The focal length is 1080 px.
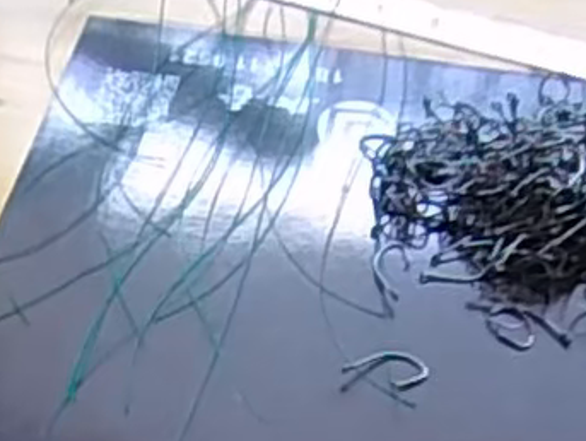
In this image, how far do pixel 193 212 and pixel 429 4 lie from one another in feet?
0.448

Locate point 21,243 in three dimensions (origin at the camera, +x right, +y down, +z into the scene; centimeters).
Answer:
(-8.6, 0.7, 34.1)

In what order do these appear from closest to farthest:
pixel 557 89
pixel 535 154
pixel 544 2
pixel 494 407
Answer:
pixel 494 407, pixel 535 154, pixel 557 89, pixel 544 2

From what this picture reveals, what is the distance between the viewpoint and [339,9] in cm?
41.8

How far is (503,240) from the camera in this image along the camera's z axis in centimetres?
33.3

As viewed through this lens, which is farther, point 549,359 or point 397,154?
point 397,154

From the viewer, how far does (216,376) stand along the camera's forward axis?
311 millimetres

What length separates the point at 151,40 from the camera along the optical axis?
0.404m

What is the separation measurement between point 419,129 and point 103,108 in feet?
0.360

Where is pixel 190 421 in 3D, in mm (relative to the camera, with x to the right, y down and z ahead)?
(-29, 56, 301)

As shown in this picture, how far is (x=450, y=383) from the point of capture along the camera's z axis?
310mm

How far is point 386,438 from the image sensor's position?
11.75 inches

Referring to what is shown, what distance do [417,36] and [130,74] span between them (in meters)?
0.108

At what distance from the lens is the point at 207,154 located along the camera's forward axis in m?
0.367

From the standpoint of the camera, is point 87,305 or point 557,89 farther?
point 557,89

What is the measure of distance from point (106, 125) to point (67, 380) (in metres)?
0.101

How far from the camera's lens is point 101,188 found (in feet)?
1.165

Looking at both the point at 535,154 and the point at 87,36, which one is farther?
the point at 87,36

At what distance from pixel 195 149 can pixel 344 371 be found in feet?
0.329

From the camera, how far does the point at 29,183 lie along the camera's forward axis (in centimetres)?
35.7

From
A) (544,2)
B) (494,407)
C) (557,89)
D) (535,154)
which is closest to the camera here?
(494,407)

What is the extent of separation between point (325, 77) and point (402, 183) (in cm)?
6.1

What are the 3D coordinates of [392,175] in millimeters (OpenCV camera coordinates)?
(33, -15, 356)
